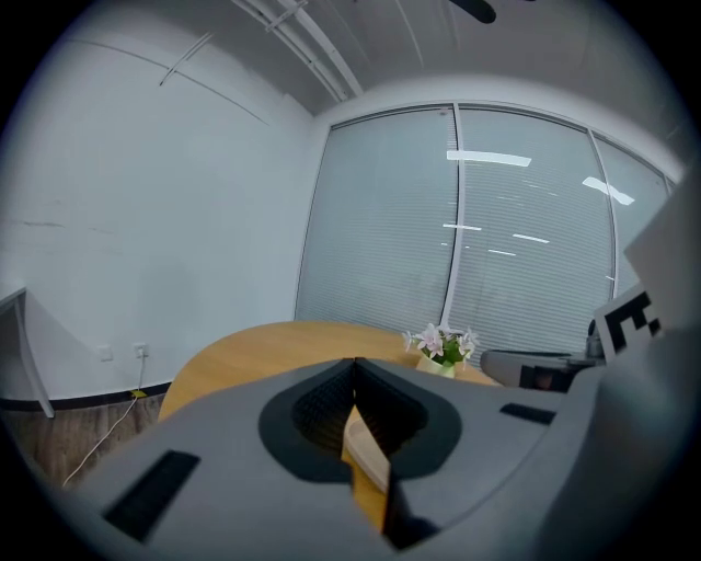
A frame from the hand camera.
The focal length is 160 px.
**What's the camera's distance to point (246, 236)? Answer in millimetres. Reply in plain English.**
Depth: 983 mm.

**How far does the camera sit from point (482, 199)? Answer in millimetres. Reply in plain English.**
717 mm.

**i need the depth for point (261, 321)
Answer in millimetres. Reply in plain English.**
It's about 1115 mm away.

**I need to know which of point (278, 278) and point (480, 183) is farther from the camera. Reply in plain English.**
It's point (278, 278).

